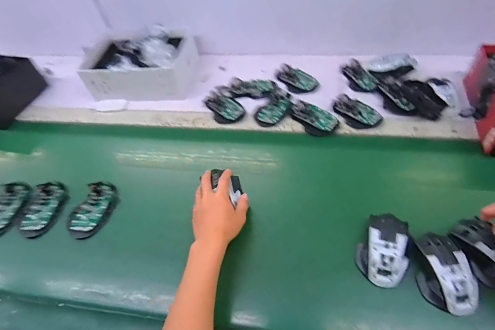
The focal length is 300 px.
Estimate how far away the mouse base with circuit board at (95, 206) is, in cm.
57.5
